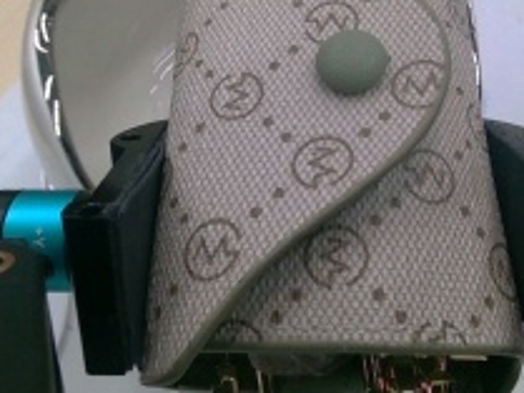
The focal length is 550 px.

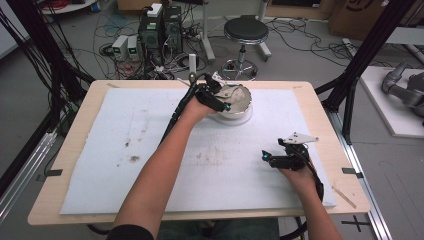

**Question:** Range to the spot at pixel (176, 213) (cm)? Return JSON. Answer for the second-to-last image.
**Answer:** {"result_cm": 8.6}

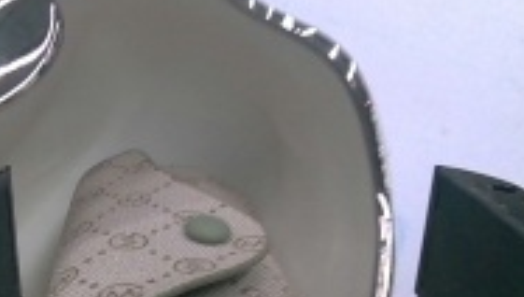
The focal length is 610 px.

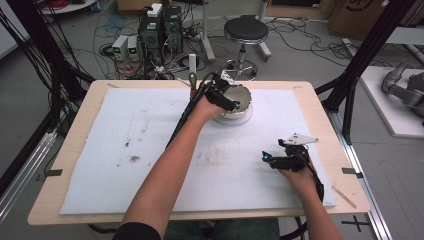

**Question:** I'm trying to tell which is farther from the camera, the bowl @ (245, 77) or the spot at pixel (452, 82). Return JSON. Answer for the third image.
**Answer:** {"result": "spot at pixel (452, 82)"}

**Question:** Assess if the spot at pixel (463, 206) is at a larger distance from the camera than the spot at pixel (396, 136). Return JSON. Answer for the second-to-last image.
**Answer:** {"result": false}

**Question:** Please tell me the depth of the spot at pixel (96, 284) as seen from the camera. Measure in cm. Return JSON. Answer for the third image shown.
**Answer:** {"result_cm": 11.2}

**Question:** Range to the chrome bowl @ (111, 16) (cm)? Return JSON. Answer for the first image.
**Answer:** {"result_cm": 13.6}

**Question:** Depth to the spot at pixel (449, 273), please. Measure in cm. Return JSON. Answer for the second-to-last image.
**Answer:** {"result_cm": 10.6}

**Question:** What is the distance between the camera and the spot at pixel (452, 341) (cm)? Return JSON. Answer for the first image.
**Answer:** {"result_cm": 7.6}

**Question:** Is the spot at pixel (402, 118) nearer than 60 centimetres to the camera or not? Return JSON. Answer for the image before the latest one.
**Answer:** {"result": true}

